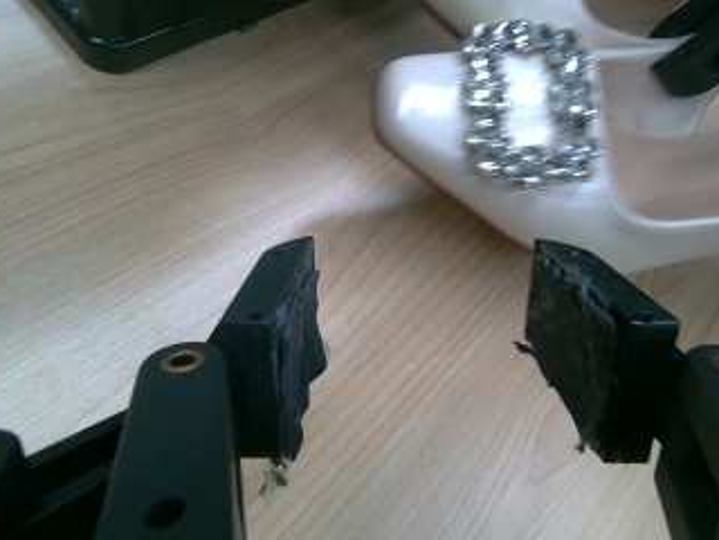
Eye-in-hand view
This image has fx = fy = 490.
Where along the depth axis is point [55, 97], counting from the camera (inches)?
7.1 inches
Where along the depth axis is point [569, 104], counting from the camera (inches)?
5.9 inches
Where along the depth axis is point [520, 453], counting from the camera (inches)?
7.6 inches
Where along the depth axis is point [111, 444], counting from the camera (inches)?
2.8 inches
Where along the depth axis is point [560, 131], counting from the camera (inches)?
5.9 inches
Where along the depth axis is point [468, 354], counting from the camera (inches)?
7.9 inches
